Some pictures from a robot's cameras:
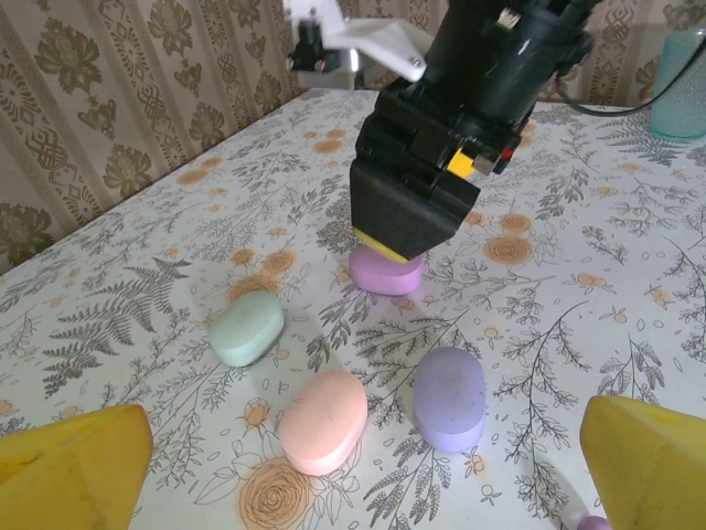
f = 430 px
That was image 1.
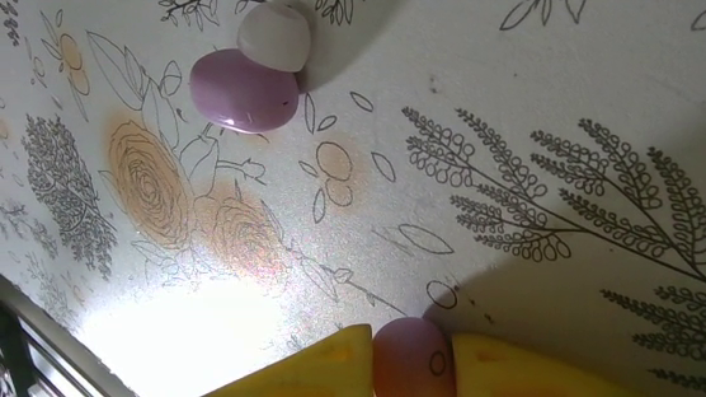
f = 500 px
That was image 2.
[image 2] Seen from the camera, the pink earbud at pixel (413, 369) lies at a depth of 8.6 centimeters.
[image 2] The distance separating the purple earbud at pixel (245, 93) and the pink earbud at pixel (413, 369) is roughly 5.5 centimeters.
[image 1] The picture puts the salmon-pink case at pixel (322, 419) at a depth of 23.6 centimeters.
